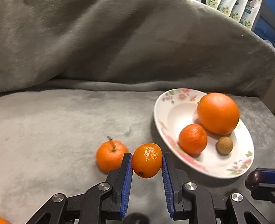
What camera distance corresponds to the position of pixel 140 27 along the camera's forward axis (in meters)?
0.222

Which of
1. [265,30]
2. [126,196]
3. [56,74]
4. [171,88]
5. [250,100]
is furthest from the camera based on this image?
[265,30]

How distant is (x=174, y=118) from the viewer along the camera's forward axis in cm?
23.5

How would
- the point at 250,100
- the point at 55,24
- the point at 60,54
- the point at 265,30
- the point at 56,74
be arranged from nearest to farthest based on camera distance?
the point at 55,24 → the point at 60,54 → the point at 56,74 → the point at 250,100 → the point at 265,30

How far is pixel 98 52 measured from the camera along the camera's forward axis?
232mm

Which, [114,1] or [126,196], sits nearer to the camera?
[126,196]

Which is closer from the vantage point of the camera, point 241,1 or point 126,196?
point 126,196

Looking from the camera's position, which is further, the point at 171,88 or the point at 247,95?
the point at 247,95

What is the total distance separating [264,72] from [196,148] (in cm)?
39.5

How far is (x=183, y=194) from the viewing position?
72 millimetres

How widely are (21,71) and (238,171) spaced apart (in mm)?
358

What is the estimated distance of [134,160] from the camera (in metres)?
0.109

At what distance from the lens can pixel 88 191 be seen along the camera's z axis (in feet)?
0.237

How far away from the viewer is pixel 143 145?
11.6 centimetres

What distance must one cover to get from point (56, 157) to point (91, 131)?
0.059m

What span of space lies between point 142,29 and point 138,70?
8.0 centimetres

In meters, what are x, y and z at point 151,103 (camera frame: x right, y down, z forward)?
(0.024, -0.014, 0.266)

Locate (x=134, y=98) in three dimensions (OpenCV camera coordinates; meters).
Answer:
(-0.006, -0.024, 0.268)

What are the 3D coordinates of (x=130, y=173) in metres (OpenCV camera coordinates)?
(-0.005, 0.041, 0.099)

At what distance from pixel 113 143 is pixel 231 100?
0.187 metres

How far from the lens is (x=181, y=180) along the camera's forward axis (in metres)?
0.081

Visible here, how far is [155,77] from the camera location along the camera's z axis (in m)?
0.297

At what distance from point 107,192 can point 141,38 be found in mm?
230
